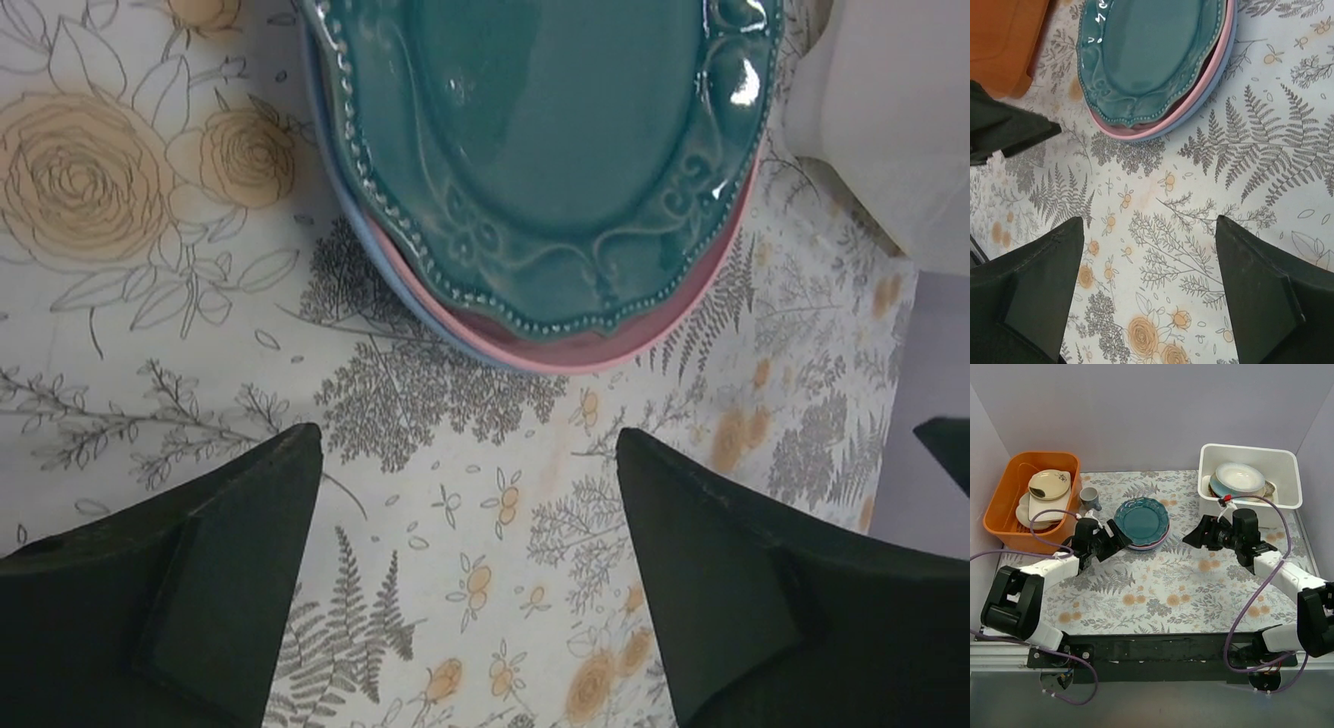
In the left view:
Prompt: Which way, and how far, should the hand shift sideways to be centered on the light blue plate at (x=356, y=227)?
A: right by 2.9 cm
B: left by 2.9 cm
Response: B

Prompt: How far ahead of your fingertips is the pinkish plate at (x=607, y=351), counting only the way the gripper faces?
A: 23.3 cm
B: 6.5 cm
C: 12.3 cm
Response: B

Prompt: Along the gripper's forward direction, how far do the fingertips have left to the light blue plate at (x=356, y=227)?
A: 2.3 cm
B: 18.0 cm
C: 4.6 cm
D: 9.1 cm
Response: C

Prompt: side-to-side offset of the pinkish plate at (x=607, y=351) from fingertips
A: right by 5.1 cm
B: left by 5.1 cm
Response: A

